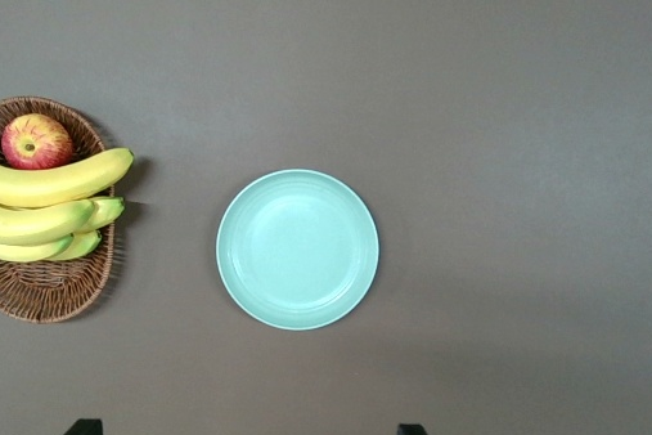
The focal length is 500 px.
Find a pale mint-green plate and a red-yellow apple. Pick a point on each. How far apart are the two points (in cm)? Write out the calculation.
Pale mint-green plate: pixel (296, 250), depth ≈ 63.2 cm
Red-yellow apple: pixel (36, 142), depth ≈ 56.4 cm
Difference in the image plane ≈ 32.1 cm
Depth difference = 63.2 − 56.4 = 6.8 cm
Total distance = √(difference in the image plane² + depth difference²) = √(32.1² + 6.8²) = 32.8 cm
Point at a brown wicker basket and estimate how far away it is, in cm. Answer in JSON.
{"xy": [39, 292], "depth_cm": 65.5}
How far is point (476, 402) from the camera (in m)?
0.650
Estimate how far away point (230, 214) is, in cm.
61.4
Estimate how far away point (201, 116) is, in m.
0.619
